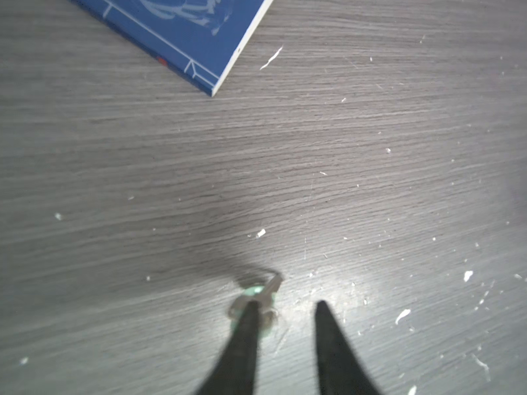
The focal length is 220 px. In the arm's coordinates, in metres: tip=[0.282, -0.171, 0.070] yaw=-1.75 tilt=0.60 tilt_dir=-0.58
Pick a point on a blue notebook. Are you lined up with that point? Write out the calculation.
Blue notebook: pixel (194, 35)
Spot straight below the gripper: (260, 275)
Gap right in the picture ≈ -0.044 m
Gap up in the picture ≈ 0.141 m
Picture right, in the arm's axes = (cos(yaw), sin(yaw)) = (cos(-1.75), sin(-1.75)) = (-0.178, -0.984)
Picture up, in the arm's axes = (-sin(yaw), cos(yaw)) = (0.984, -0.178)
Move = gap right * picture right + gap up * picture up = -0.044 * (-0.178, -0.984) + 0.141 * (0.984, -0.178) = (0.147, 0.018) m
New position = tip + move = (0.282, -0.171) + (0.147, 0.018) = (0.429, -0.153) m
Length of the move = sqrt(0.147^2 + 0.018^2) = 0.148 m
Lined up (within 0.02 m)? 0.148 >= 0.02, so no
